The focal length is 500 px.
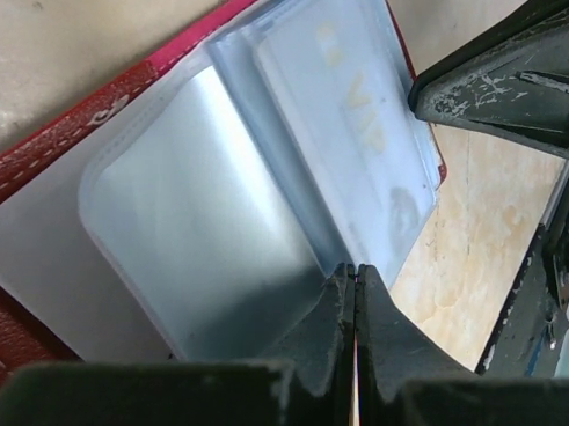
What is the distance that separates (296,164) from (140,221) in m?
0.044

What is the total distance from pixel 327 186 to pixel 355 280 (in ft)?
0.089

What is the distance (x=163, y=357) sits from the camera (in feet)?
0.370

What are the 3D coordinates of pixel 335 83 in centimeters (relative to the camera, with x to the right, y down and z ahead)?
(1.5, -3.6, 14.0)

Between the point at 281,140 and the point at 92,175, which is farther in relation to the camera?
the point at 281,140

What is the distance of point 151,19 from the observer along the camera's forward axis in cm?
11.1

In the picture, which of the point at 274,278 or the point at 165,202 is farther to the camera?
the point at 274,278

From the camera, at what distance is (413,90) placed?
0.555ft

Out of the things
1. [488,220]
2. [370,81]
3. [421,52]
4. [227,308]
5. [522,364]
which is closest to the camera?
[227,308]

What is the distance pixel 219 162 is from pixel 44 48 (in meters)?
0.040

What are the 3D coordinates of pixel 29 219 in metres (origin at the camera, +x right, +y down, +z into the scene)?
(-0.044, 0.001, 0.093)

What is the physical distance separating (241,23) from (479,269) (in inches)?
7.84

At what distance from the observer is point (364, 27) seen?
0.150m

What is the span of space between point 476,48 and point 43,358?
0.484 ft

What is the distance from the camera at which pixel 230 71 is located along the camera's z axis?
0.118 m

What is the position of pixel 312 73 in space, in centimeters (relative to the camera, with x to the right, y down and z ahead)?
(0.8, -3.7, 13.2)

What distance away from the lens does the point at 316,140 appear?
134 mm

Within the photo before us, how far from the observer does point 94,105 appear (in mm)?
100

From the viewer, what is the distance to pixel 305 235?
13.9cm

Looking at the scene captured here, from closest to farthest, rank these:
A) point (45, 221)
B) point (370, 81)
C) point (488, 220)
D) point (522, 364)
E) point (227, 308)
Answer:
point (45, 221) → point (227, 308) → point (370, 81) → point (488, 220) → point (522, 364)

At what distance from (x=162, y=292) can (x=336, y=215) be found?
54 mm

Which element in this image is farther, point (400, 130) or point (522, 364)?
point (522, 364)

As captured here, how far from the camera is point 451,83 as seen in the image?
0.158m
